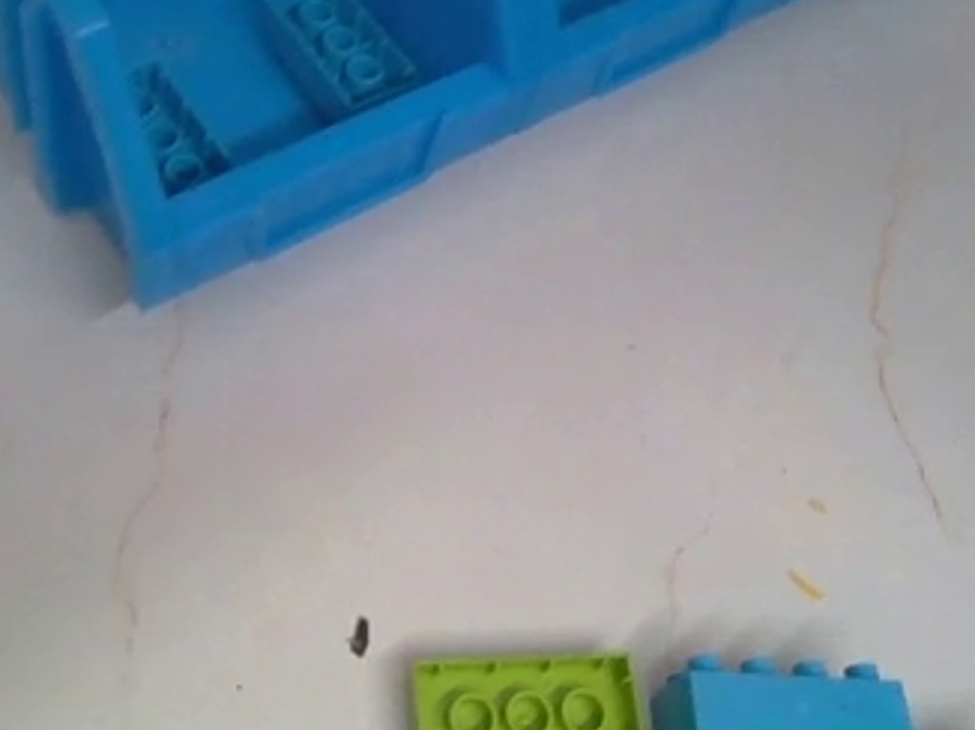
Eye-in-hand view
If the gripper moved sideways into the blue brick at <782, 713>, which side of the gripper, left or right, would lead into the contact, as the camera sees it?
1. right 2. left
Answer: 1. right
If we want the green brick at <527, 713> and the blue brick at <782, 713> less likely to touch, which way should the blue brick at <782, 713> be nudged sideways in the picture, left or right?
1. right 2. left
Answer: 1. right
